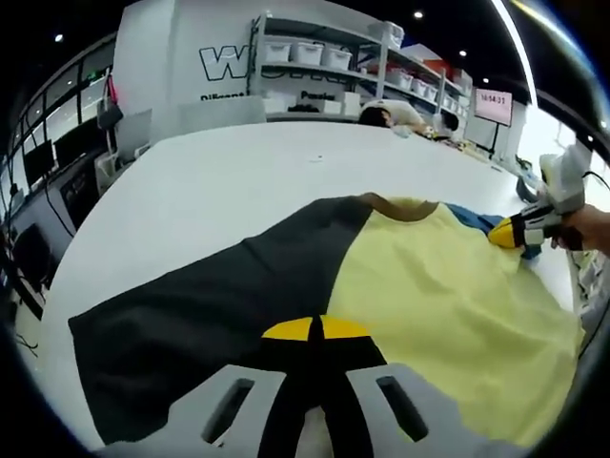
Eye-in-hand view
**what's the real distance point (273,345) to point (288,280)
Tell me briefly.**
The distance from point (273,345) to point (288,280) is 0.2 feet.

**Given point (450,106) and point (341,100), return the one farther from the camera. Tell me briefly.**
Of the two, point (450,106) and point (341,100), the farther is point (450,106).

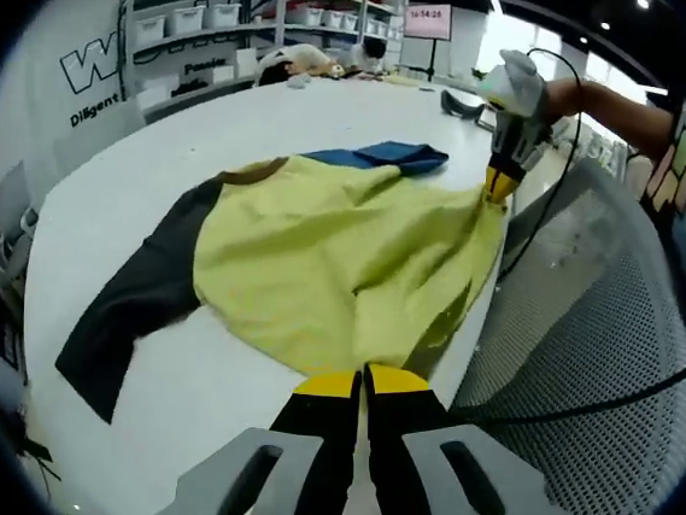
**what's the real distance point (136,269) to point (283,257)
Tell me briefly.**
The distance from point (136,269) to point (283,257) is 0.6 feet.

**Given point (294,375) and point (463,251), return the one farther from the camera. Tell me briefly.**
Of the two, point (294,375) and point (463,251), the farther is point (463,251).

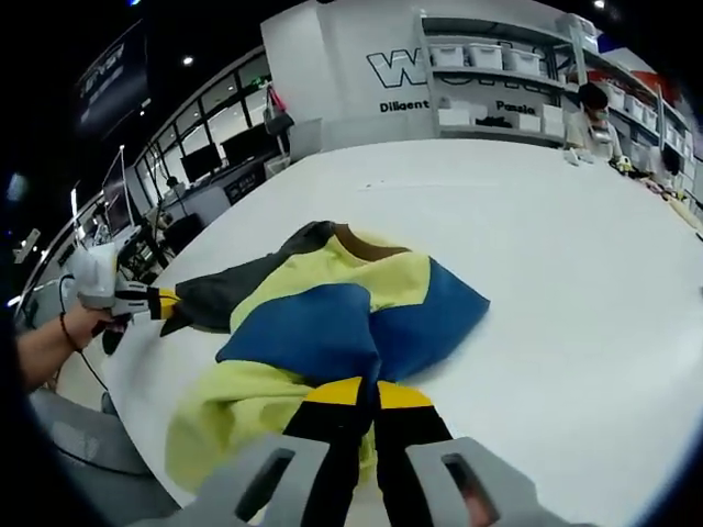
**what's the real distance point (325,396) to point (404,94)
Tell me briefly.**
The distance from point (325,396) to point (404,94) is 9.0 feet.

**Given point (378,195) and point (432,126), return the one farther from the camera. Tell me briefly.**
Of the two, point (378,195) and point (432,126), the farther is point (432,126).

